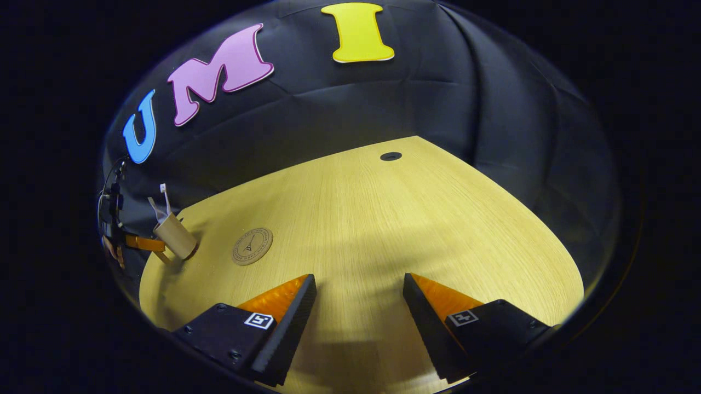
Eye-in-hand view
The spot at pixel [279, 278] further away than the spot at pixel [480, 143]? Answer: no
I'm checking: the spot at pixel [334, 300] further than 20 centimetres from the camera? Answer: no
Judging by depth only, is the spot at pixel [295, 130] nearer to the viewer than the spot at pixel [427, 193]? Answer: no
